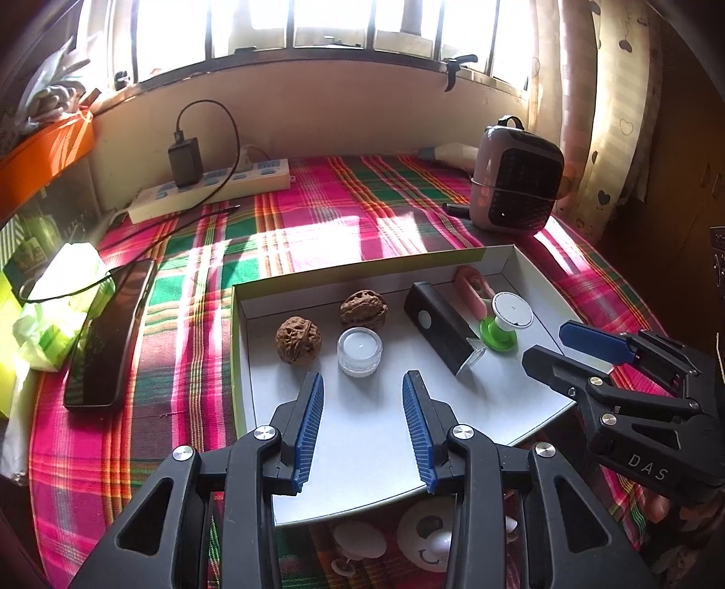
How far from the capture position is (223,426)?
0.467 ft

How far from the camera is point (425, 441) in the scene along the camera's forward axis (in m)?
0.076

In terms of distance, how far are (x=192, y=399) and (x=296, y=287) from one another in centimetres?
10.5

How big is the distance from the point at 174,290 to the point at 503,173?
1.146 ft

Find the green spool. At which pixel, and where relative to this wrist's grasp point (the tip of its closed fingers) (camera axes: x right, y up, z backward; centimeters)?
(501, 322), offset (9.9, 2.4, -5.1)

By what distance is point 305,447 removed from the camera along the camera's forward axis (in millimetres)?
79

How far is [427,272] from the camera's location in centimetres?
21.9

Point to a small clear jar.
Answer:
[360, 352]

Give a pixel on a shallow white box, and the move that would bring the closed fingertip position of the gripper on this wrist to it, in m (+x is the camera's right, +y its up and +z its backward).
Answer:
(520, 407), offset (0.108, -0.033, -0.029)

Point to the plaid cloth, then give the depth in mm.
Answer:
[204,407], 146 mm

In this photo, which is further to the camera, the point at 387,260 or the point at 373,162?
the point at 373,162

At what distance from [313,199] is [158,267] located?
8.12 inches

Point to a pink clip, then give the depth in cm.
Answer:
(471, 287), 21.0 cm

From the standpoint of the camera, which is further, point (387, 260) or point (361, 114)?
point (361, 114)

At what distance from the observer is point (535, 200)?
26.8cm

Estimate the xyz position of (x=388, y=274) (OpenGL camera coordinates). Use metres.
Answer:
(0.020, 0.025, -0.208)

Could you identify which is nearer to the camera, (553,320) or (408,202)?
(553,320)

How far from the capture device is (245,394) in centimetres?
14.0

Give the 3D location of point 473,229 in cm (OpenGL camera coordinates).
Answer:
(13.5, 9.5, -31.0)

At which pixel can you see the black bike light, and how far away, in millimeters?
(441, 328), 175 millimeters

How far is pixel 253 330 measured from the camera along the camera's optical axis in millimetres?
188

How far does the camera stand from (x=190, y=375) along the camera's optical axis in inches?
6.35

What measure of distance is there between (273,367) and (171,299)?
12.5cm
